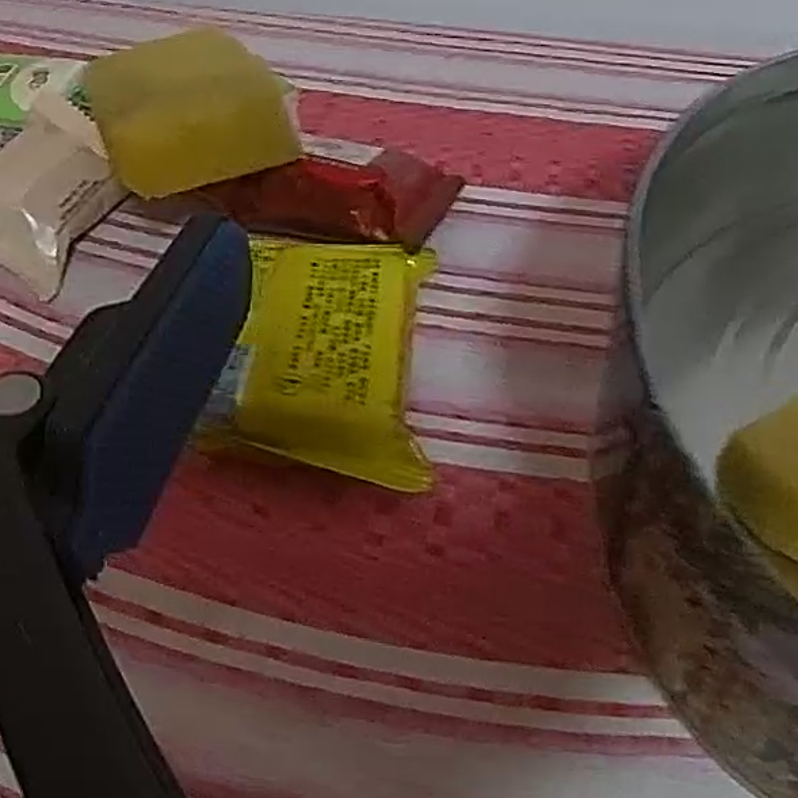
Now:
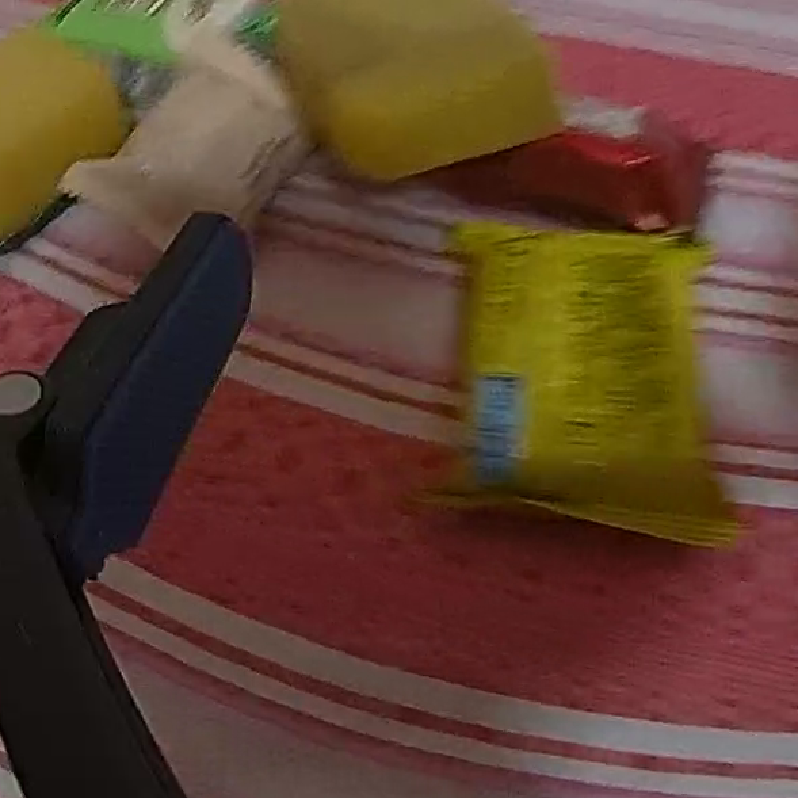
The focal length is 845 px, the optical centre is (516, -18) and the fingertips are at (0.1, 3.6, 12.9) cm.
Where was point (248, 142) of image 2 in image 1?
[69, 181]
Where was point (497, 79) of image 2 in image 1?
[236, 113]
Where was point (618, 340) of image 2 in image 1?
[334, 322]
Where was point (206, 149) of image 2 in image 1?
[34, 187]
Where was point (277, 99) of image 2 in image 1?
[98, 148]
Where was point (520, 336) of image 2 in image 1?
[257, 318]
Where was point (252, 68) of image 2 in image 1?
[81, 124]
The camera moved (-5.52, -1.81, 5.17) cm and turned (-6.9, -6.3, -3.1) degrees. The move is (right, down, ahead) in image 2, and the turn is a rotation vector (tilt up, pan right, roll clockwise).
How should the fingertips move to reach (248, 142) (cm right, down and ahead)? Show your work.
In image 1: (69, 181)
Lens distortion: too large to triangulate
Estimated depth ≈ 24.0 cm
Right of the camera ≈ -8.0 cm
Down from the camera ≈ 4.8 cm
From the fingertips = (right, down, depth) − fingertips = (-8.0, 4.8, 24.0) − (0.1, 3.6, 12.9) = (-8.1, 1.2, 11.1) cm
Between the fingers? no
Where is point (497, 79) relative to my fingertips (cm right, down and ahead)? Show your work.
In image 1: (236, 113)
Lens distortion: too large to triangulate
Estimated depth ≈ 21.1 cm
Right of the camera = (x − centre x) × depth ÷ focal length = (497 − 516) × 21.1 ÷ 845 = -0.5 cm
Down from the camera = (y − centre y) × depth ÷ focal length = (79 − (-18)) × 21.1 ÷ 845 = 2.4 cm
From the fingertips = (right, down, depth) − fingertips = (-0.5, 2.4, 21.1) − (0.1, 3.6, 12.9) = (-0.6, -1.2, 8.2) cm
Between the fingers? no
